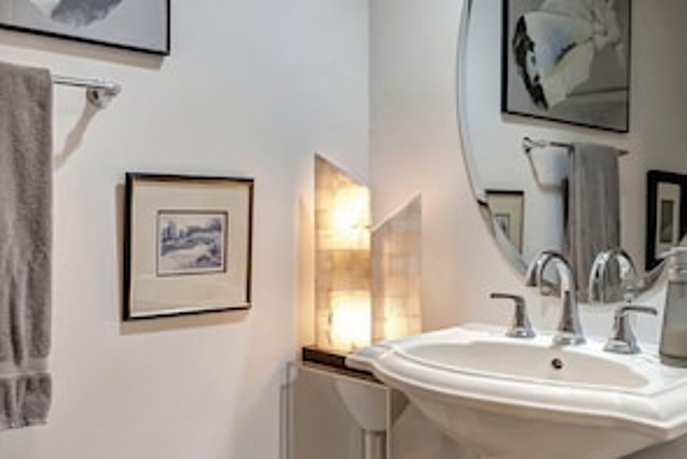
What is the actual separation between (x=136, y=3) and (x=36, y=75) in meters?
0.35

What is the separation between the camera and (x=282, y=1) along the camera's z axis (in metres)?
1.76

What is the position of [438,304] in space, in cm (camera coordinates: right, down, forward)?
(23, 19, 186)

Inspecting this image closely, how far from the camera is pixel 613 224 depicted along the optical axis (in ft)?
5.23

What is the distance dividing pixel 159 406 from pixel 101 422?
0.15 metres

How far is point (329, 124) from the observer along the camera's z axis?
1.90 metres

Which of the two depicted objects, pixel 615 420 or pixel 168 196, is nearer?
pixel 615 420

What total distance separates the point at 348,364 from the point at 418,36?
0.89m

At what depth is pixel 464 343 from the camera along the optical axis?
1.55 meters

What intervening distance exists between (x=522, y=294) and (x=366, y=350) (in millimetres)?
443

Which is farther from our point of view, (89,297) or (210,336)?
(210,336)

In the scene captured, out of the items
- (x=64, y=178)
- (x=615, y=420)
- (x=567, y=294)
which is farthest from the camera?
(x=567, y=294)

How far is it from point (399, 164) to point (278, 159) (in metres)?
0.36

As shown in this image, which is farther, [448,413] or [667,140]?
[667,140]

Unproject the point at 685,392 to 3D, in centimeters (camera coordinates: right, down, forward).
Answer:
(52, 26, 121)

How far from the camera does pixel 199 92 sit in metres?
1.57

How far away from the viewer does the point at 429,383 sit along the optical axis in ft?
4.06

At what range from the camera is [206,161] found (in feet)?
5.20

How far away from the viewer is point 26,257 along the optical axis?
117cm

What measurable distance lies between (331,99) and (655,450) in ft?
3.61

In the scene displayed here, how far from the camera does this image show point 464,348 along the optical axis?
1554 millimetres

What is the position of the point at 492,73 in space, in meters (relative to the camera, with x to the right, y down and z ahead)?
(0.34, -0.38, 1.77)

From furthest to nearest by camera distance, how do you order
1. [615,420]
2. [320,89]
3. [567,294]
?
1. [320,89]
2. [567,294]
3. [615,420]
